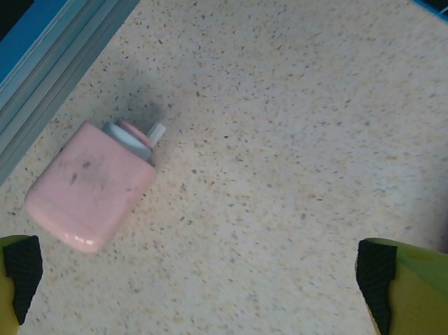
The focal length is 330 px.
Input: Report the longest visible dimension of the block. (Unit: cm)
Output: approx. 7.6cm
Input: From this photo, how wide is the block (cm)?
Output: approx. 5.2cm
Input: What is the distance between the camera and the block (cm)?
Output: approx. 18.2cm
